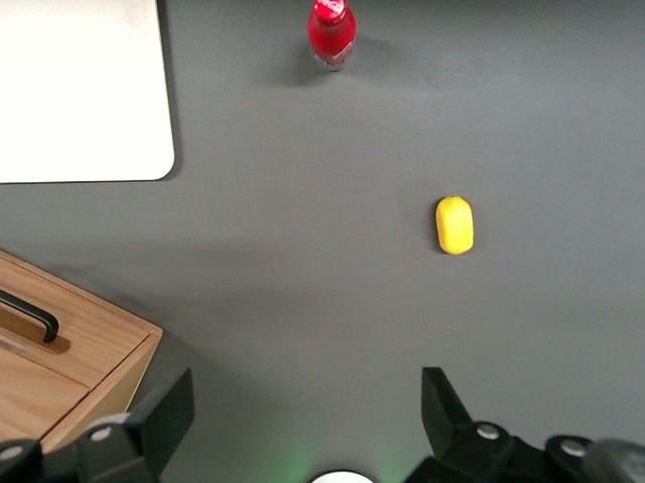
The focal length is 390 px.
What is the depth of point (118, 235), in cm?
57.9
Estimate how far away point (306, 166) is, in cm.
54.7
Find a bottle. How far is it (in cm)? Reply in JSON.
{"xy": [333, 22], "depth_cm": 34.0}
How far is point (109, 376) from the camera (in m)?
0.48
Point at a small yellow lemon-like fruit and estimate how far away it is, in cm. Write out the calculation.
Position in the image: (456, 228)
Opposite edges: (455, 196), (455, 254)
Apparent size = 254 - 196 = 58 px
Physical size ≈ 7.9 cm
Distance from the camera = focal length * physical size / apparent size = 390 * 7.9 / 58 = 53.1 cm
